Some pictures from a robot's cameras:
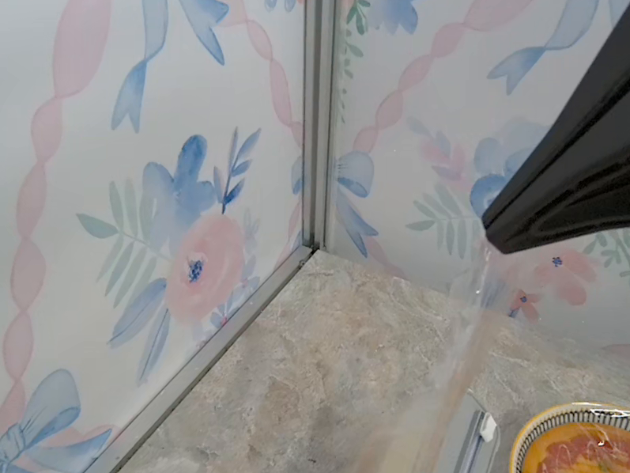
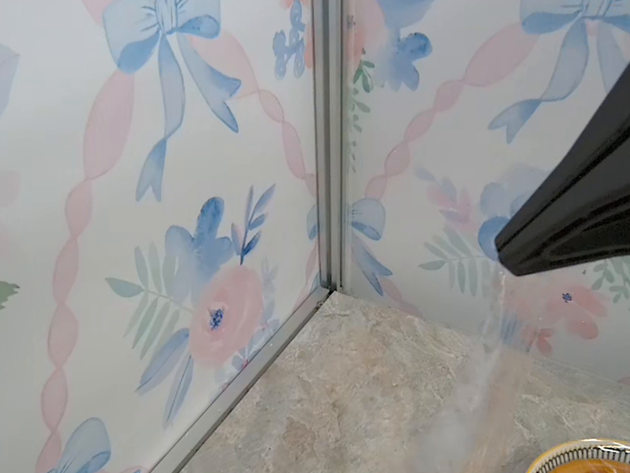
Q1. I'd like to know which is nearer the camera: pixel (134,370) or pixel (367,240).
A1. pixel (134,370)

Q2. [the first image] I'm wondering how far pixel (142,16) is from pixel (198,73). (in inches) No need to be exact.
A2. 3 inches

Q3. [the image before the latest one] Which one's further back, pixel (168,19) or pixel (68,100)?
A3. pixel (168,19)

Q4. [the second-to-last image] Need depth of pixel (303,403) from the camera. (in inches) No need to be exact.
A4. 22 inches

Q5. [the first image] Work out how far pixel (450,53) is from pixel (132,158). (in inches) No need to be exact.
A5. 15 inches

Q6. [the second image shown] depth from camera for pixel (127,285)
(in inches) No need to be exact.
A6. 20 inches

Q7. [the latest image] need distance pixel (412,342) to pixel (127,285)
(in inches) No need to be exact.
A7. 15 inches

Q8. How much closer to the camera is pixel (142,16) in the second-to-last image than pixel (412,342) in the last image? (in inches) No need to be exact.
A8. 10 inches

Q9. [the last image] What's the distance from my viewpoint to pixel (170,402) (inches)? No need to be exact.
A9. 23 inches

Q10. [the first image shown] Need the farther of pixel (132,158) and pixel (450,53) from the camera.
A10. pixel (450,53)

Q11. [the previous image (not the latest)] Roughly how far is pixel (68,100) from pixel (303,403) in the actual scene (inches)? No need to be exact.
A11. 14 inches

